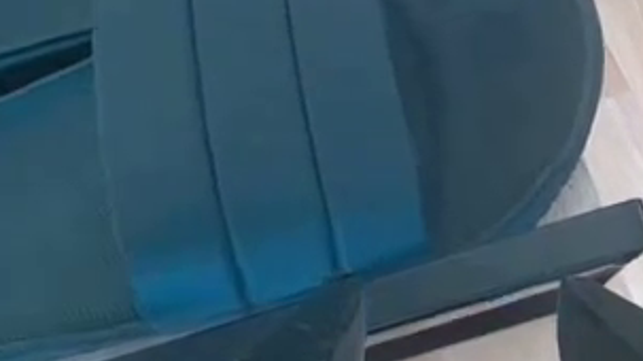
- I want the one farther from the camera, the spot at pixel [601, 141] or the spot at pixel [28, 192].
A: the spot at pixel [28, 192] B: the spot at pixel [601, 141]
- B: the spot at pixel [601, 141]
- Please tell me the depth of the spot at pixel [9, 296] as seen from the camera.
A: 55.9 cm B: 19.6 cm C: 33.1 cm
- B: 19.6 cm
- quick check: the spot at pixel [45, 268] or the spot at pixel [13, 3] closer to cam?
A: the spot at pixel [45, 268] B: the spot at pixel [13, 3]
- A: the spot at pixel [45, 268]
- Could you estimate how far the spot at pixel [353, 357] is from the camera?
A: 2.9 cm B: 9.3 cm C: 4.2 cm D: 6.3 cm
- B: 9.3 cm
